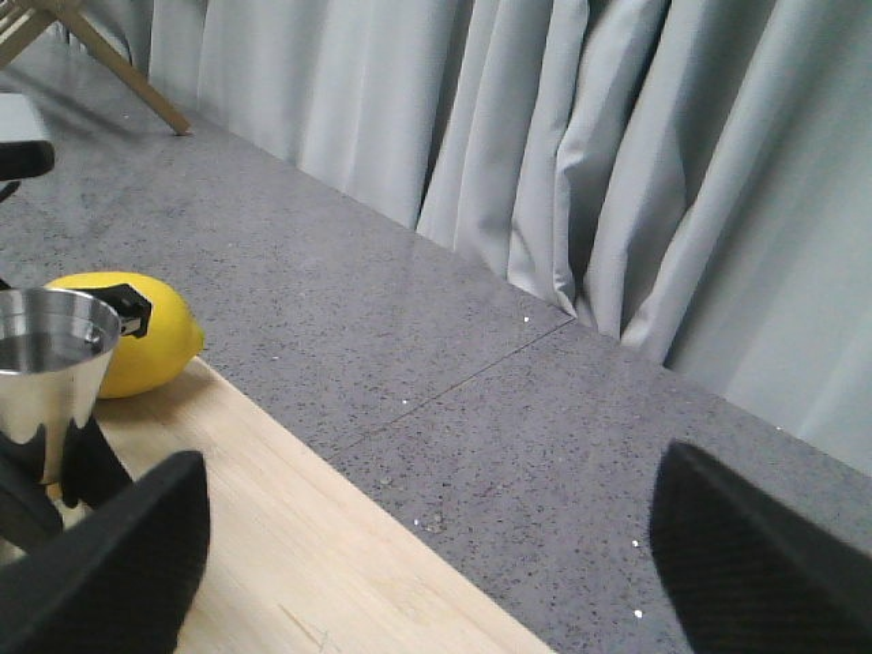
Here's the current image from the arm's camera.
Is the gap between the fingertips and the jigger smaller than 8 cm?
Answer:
no
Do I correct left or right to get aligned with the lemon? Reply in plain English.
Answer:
I'm going with left.
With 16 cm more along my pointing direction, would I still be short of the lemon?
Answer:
yes
